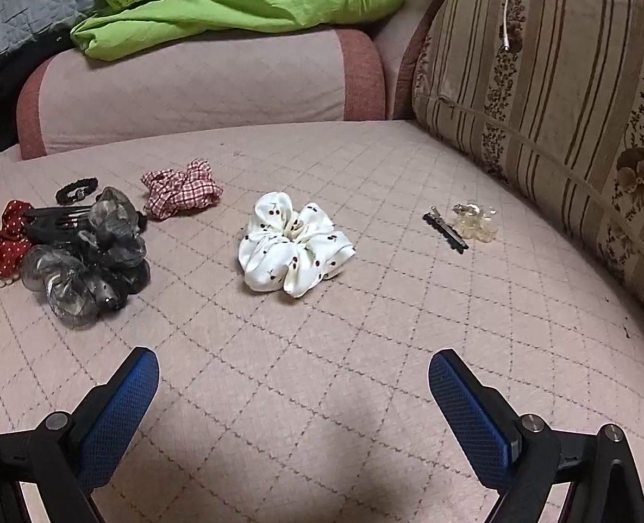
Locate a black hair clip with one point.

446,233

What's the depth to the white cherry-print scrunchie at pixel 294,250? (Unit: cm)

About 22 cm

